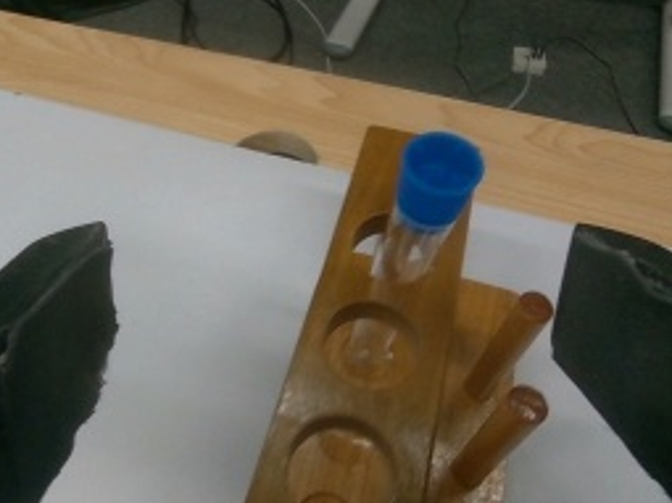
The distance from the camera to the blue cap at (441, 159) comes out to twelve centimetres.
